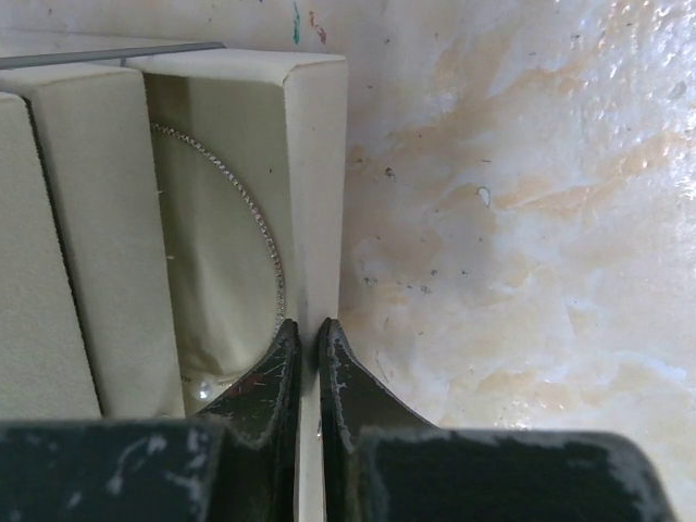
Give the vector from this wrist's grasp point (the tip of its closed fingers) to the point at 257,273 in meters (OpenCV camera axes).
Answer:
(-0.023, -0.017, 0.023)

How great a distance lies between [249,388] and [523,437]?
64 mm

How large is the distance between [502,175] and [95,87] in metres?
0.113

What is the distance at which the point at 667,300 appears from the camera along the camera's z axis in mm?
139

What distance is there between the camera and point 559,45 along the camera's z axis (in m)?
0.122

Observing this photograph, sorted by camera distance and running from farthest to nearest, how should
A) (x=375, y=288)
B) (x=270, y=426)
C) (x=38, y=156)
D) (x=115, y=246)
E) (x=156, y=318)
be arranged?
(x=375, y=288)
(x=156, y=318)
(x=115, y=246)
(x=38, y=156)
(x=270, y=426)

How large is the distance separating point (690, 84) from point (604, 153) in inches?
0.92

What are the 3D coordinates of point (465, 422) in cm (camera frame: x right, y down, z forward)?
(4.6, 6.3, 18.6)

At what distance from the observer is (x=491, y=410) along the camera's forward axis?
0.179 metres

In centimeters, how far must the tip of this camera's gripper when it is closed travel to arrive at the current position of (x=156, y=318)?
5.2

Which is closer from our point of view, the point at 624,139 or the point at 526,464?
the point at 526,464

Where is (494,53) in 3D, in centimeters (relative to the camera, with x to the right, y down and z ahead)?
(3.9, -5.6, 12.8)

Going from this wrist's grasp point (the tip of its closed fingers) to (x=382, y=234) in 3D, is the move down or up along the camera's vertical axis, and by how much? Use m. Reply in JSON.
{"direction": "up", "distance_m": 0.031}

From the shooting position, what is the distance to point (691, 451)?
15.7 centimetres

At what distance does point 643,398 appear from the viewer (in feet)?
0.507

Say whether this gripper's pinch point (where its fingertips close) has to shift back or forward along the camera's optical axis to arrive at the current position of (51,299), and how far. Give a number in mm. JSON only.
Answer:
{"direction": "back", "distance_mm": 34}

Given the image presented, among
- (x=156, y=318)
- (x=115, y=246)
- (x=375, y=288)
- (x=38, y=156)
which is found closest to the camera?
(x=38, y=156)

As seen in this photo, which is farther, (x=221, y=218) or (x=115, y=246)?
(x=221, y=218)

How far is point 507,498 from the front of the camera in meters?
0.031

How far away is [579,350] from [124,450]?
155 millimetres

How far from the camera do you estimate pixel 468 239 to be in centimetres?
15.3

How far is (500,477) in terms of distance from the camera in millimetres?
31

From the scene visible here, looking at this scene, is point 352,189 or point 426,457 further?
point 352,189

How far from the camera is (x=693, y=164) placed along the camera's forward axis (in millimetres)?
123

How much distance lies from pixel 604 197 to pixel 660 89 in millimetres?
29

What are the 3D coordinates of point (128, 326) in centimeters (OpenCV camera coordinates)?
(-6.7, 2.0, 14.0)

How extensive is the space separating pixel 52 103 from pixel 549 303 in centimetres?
14.9
